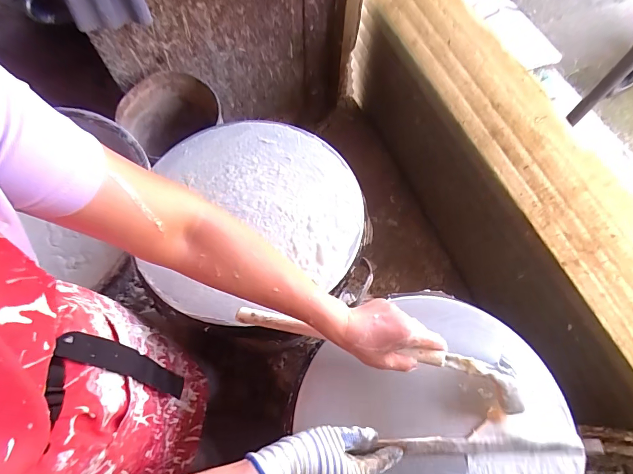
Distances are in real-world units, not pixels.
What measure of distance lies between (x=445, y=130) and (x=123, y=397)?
129.7cm

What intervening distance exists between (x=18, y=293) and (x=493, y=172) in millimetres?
1153

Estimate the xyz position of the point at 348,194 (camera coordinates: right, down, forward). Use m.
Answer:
(0.056, -0.074, 0.649)

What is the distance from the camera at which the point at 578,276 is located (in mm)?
931

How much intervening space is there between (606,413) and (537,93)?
2.966ft

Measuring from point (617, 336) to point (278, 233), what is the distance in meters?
0.85

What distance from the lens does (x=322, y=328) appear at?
429 millimetres

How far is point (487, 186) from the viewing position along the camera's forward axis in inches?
47.10

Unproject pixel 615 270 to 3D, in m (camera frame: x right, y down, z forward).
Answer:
(0.666, 0.075, 0.839)

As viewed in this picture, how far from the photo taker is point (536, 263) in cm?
108.7

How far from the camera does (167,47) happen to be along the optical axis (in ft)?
4.21

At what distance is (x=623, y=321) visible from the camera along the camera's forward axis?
0.86m

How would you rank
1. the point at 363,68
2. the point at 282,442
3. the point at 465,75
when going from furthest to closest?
1. the point at 363,68
2. the point at 465,75
3. the point at 282,442

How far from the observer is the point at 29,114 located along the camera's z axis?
244 millimetres

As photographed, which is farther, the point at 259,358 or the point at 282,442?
the point at 259,358

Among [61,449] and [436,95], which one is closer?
[61,449]

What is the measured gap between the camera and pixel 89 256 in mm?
887

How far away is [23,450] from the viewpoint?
9.80 inches

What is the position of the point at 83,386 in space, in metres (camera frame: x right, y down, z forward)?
(-0.245, 0.157, 0.395)

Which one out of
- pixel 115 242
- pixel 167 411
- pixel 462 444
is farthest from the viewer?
pixel 167 411

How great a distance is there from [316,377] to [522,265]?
34.41 inches

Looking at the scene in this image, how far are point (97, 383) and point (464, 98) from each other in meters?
1.17

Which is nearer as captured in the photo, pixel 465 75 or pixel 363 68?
pixel 465 75
